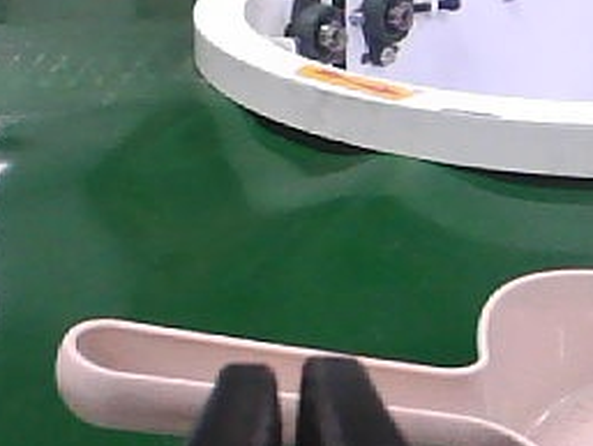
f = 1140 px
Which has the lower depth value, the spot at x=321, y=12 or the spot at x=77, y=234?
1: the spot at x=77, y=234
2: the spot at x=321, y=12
1
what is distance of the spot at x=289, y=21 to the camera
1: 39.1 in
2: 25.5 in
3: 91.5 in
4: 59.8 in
1
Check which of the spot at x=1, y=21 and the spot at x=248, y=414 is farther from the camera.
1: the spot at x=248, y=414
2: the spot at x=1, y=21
2
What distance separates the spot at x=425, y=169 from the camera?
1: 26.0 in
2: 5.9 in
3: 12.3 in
1
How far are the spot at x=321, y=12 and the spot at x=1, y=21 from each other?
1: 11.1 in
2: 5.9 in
1
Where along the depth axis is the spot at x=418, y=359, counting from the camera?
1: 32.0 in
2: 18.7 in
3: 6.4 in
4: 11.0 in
2
